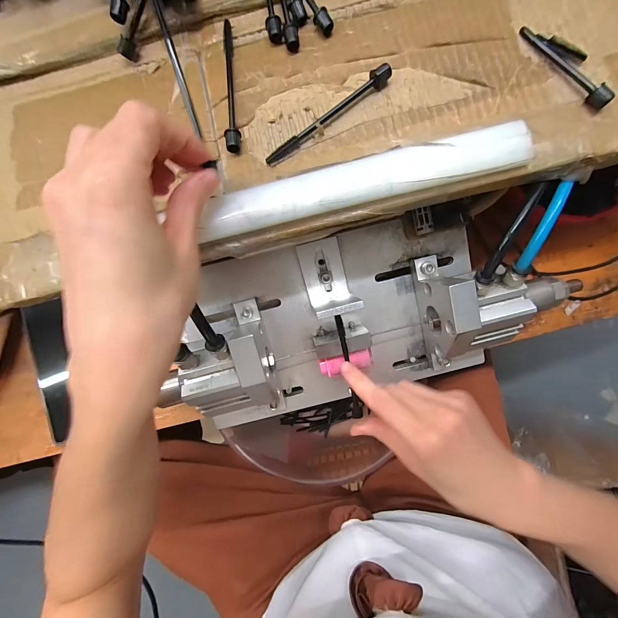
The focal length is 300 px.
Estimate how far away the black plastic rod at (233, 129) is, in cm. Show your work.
Opposite edges: (230, 21), (230, 153)
Real span: about 9.0 cm
Apparent span = 153 - 21 = 132 px
Depth = focal length * real span / apparent span = 300 * 9.0 / 132 = 20.5 cm
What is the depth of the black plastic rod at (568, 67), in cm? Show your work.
Opposite edges: (524, 26), (603, 108)
Real span: about 7.2 cm
Apparent span = sqrt((603 - 524)^2 + (108 - 26)^2) = 114 px
Depth = focal length * real span / apparent span = 300 * 7.2 / 114 = 18.9 cm
